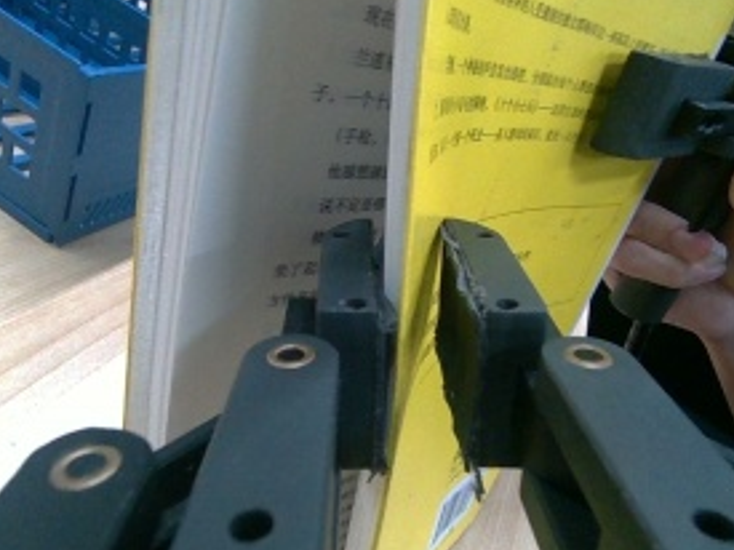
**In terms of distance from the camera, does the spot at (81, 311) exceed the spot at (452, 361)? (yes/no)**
Yes

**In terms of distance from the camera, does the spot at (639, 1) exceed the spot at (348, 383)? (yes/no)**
Yes

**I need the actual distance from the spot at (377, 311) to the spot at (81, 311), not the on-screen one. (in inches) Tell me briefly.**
Roughly 8.3 inches in a straight line.

